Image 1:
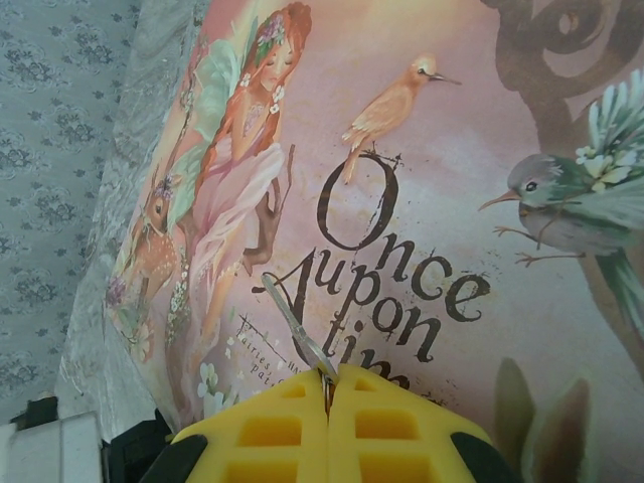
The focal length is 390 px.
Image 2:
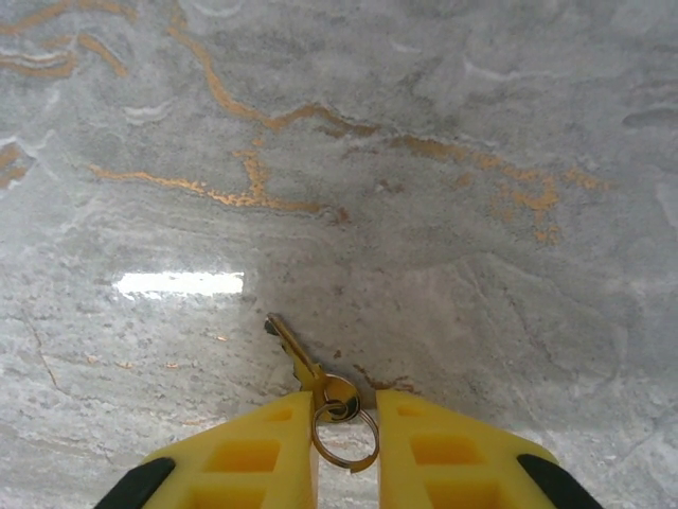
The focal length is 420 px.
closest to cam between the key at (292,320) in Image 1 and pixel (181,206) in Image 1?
Should be the key at (292,320) in Image 1.
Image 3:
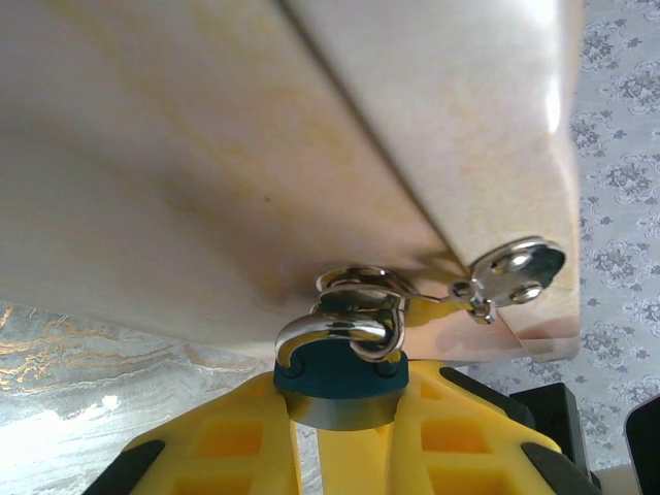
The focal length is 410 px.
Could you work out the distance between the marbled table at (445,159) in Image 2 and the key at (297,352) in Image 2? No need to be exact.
Approximately 5 centimeters.
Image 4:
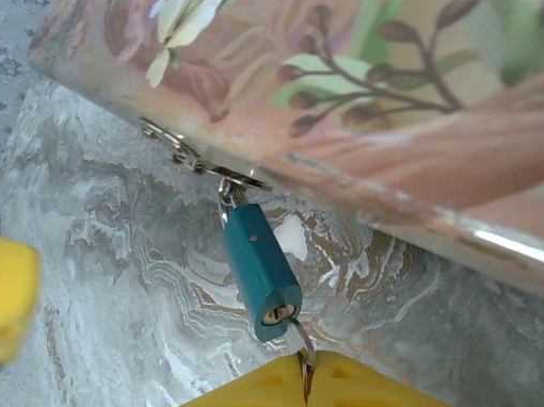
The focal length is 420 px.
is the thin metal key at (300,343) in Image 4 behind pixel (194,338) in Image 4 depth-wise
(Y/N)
N
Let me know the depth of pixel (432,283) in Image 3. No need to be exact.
Roughly 7 centimeters.
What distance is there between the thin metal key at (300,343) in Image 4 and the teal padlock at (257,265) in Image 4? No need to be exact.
Looks like 2 centimeters.
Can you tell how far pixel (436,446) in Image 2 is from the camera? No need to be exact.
Roughly 7 centimeters.
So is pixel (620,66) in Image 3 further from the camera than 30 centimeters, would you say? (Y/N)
Y
